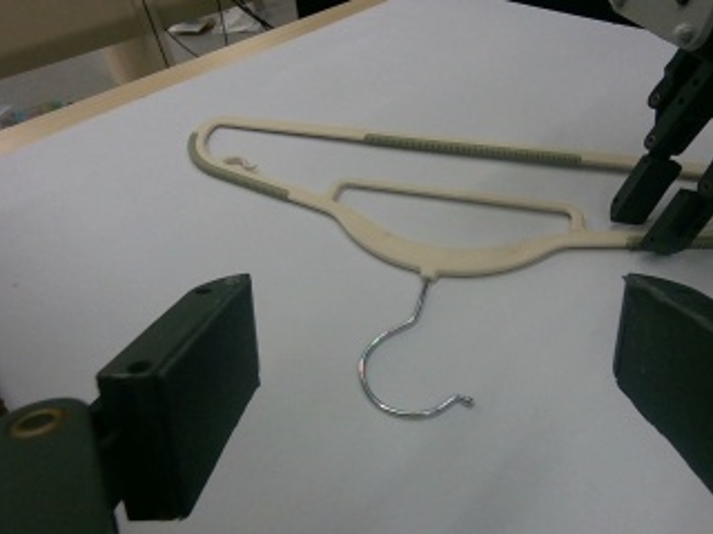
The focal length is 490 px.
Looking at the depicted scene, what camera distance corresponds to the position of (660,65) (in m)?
0.403

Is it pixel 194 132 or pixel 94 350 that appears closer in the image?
pixel 94 350

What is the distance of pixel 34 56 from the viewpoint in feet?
4.391

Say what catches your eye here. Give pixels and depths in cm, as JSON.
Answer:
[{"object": "metal hook", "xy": [364, 377], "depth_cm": 21.7}]

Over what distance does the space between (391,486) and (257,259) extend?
147 mm

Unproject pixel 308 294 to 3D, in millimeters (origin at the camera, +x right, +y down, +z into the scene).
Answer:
(-24, 15, 256)

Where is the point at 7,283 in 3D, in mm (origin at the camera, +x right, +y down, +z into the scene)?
(-194, 9, 287)

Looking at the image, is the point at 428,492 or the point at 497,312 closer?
the point at 428,492

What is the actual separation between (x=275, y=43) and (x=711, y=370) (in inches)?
22.46

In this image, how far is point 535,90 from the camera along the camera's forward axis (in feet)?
1.277

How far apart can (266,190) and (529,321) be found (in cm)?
18.7

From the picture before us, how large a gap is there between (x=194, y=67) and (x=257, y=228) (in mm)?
311

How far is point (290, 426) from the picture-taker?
204 millimetres

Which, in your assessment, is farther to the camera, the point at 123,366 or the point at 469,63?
the point at 469,63

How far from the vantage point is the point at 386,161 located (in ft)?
1.101

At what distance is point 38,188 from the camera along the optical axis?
0.355 metres

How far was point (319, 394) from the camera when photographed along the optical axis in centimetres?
21.3

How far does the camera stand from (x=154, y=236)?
30.2 centimetres
